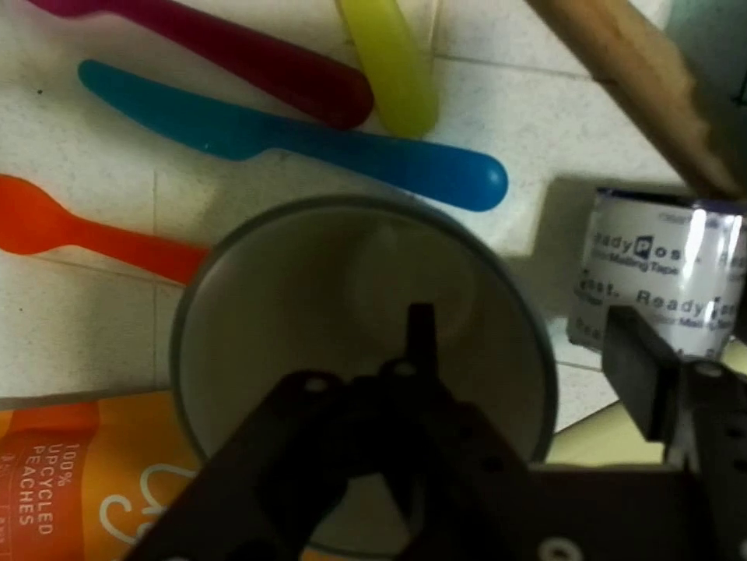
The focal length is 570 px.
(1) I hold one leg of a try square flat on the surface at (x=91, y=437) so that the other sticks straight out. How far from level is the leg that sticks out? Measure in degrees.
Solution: 28 deg.
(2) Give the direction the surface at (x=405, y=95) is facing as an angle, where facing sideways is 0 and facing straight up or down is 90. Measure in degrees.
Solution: 84 deg.
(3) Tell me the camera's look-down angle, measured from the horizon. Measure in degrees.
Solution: 69 deg.
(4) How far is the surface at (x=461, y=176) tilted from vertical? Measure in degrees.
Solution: 89 deg.
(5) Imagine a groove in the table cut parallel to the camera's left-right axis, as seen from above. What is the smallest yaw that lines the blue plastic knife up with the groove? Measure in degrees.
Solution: 11 deg.
